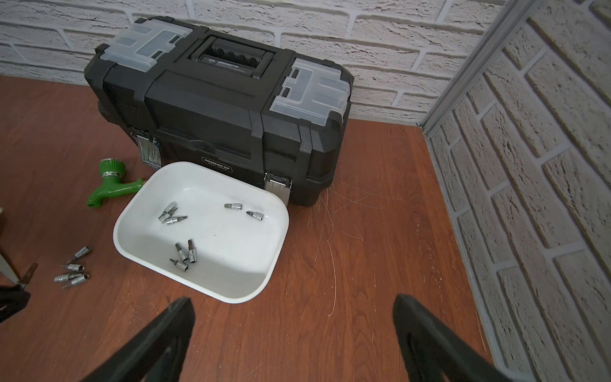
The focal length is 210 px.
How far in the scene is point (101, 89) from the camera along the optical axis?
0.316 meters

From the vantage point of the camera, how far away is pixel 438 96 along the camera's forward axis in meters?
0.528

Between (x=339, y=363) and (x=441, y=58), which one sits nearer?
(x=339, y=363)

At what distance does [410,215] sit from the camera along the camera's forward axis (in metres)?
0.434

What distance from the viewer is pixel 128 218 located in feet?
1.089

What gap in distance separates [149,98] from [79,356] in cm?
34.4

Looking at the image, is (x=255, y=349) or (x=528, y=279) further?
(x=528, y=279)

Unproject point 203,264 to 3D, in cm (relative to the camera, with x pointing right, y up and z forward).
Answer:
(-15.1, -11.8, 35.3)

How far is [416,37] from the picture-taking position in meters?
0.434

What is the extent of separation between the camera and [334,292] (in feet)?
1.164

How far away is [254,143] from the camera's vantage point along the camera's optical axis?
30.3 cm

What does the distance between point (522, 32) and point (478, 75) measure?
0.277 feet

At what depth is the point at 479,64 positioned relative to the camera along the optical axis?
432mm

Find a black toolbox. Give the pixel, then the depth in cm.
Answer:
[215,99], 29.9 cm

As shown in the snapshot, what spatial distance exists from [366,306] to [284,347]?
0.141m

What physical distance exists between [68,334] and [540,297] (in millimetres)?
679

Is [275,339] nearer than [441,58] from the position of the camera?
Yes

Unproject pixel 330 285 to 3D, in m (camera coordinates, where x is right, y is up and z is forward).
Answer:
(0.060, -0.153, 0.359)
